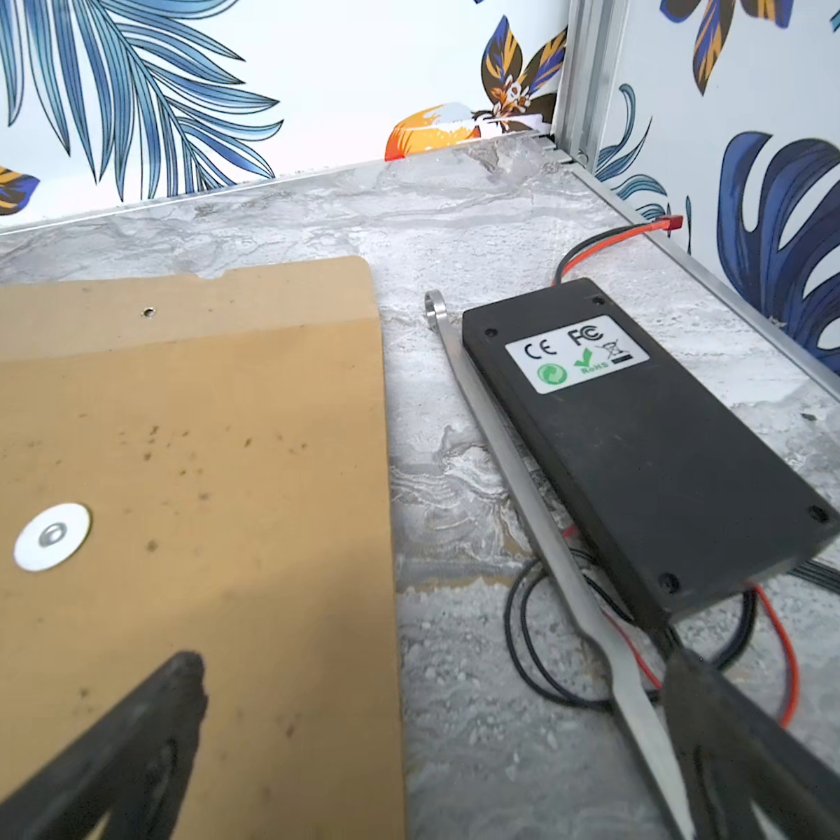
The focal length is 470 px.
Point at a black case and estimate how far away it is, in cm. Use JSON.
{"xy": [698, 514], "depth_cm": 15.5}
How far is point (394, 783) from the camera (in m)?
0.127
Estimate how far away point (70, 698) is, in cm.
14.1
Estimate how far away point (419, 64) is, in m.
0.403
